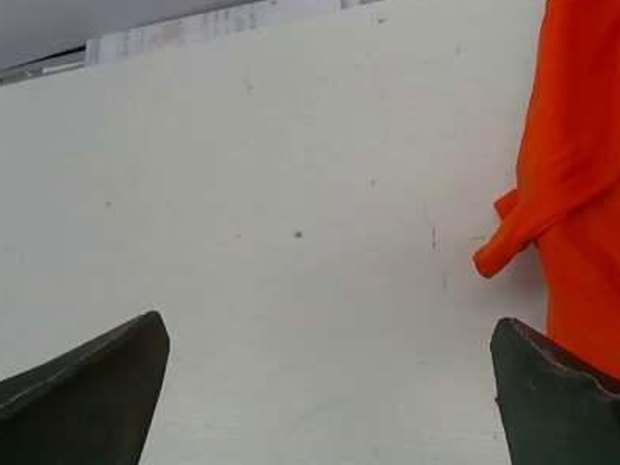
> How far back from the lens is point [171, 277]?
approximately 0.54 m
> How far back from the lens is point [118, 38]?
approximately 0.70 m
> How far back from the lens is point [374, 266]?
approximately 0.47 m
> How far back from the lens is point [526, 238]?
approximately 0.34 m
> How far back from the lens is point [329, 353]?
approximately 0.46 m
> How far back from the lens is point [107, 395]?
approximately 0.11 m
